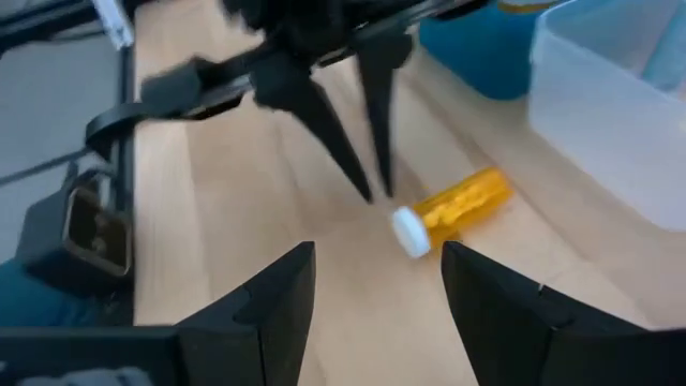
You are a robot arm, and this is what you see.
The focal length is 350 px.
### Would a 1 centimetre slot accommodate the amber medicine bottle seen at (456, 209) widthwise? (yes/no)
no

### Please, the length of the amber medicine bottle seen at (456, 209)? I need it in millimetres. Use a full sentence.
The overall length of the amber medicine bottle seen at (456, 209) works out to 69 millimetres.

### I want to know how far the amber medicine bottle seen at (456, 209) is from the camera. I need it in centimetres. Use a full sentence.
The distance from the camera to the amber medicine bottle seen at (456, 209) is 18.4 centimetres.

